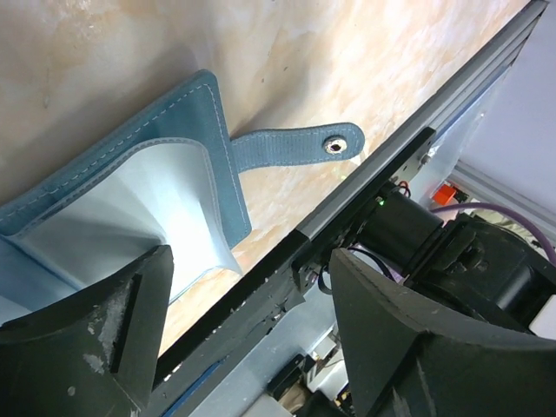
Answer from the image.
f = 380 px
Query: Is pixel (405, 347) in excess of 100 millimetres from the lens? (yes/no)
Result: No
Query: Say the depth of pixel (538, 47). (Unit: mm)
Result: About 476 millimetres.
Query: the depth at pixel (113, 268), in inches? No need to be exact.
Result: It's 5 inches away.
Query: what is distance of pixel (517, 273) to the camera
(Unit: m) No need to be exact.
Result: Somewhere near 0.29 metres.
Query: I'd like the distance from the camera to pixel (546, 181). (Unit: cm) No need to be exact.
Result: Estimated at 59 centimetres.
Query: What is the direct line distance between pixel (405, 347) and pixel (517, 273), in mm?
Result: About 261 millimetres, straight-line.
